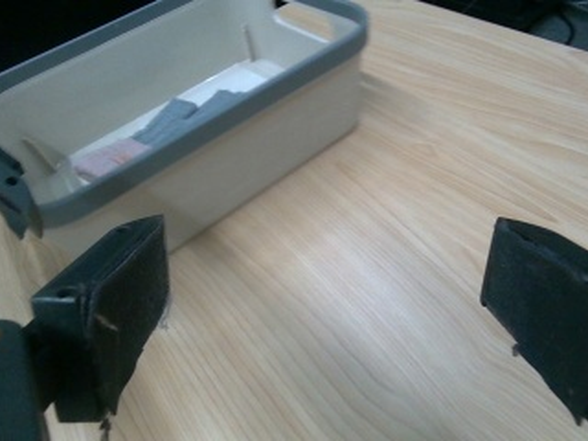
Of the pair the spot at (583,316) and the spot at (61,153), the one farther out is the spot at (61,153).
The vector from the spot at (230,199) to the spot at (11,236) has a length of 190 millimetres.
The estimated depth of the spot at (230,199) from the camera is 287 millimetres.
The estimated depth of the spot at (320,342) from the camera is 229 millimetres.
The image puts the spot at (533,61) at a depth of 365 millimetres.
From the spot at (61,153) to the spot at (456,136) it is 346 millimetres.
